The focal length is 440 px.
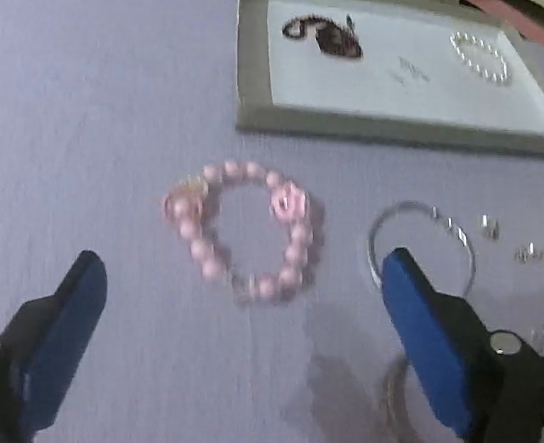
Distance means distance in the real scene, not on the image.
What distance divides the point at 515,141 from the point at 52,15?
0.41 meters

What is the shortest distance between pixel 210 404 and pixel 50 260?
0.360 feet

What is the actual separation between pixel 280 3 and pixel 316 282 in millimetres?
281

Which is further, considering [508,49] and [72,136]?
[508,49]

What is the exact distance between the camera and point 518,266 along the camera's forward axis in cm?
25.2

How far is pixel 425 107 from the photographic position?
32.3cm

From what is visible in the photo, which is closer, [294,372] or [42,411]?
[42,411]

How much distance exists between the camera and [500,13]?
0.67 meters

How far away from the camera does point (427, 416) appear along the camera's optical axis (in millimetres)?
196

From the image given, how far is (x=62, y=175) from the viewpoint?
0.783 ft

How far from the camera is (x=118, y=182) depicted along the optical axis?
0.24 meters

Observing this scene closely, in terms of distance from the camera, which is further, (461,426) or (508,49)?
(508,49)

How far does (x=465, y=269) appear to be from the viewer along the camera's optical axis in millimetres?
246

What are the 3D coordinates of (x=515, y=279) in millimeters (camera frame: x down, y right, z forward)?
(42, 154, 247)

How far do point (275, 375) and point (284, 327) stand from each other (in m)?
0.03

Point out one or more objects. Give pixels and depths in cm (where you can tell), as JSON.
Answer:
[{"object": "grey tray", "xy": [255, 67], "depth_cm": 31.1}, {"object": "pink bead bracelet", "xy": [248, 230]}]

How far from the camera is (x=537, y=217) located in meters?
0.28

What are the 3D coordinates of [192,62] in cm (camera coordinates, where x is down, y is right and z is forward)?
(-11.9, -6.0, 31.1)
